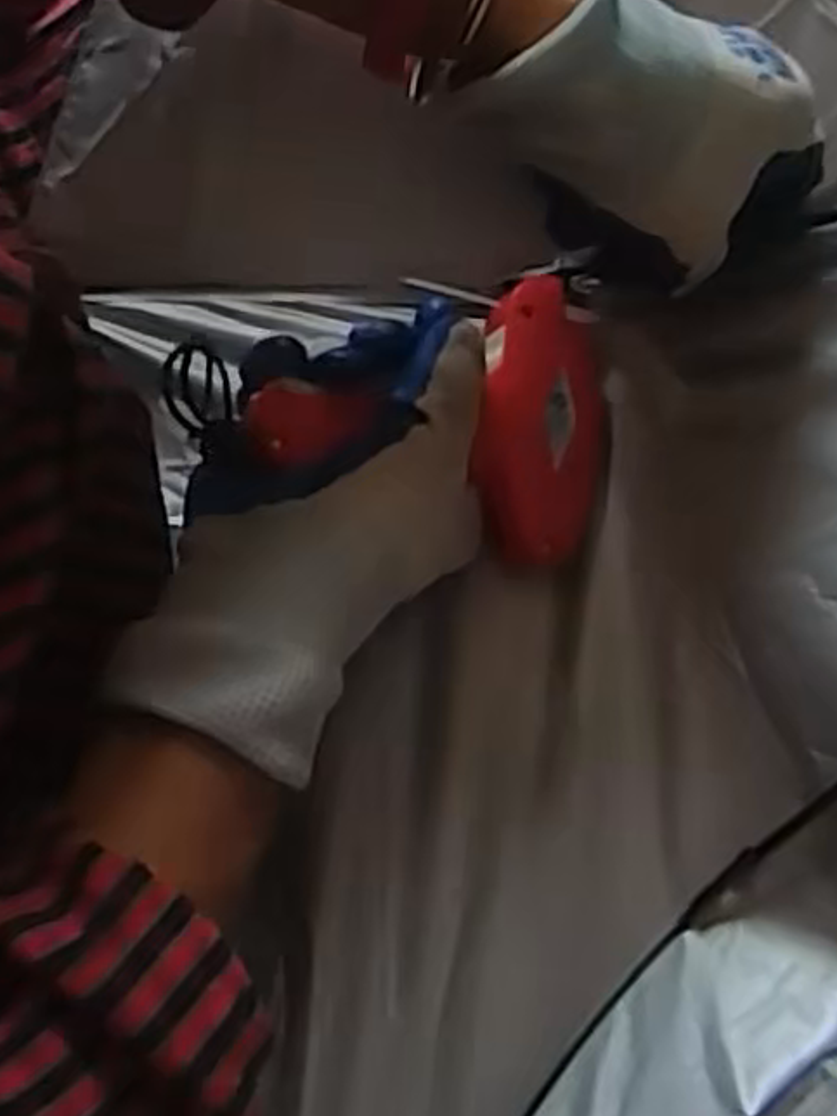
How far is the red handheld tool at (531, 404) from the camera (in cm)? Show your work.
Edge pixels: (555, 272), (527, 570)
Physical span across the line of sight ≈ 10.1 cm
Span in pixels = √((555 − 527)² + (570 − 272)²) = 299 px
Focal length ≈ 1190 px
Distance from the camera = focal length × physical span / span in pixels = 1190 × 10.1 / 299 = 40.2 cm
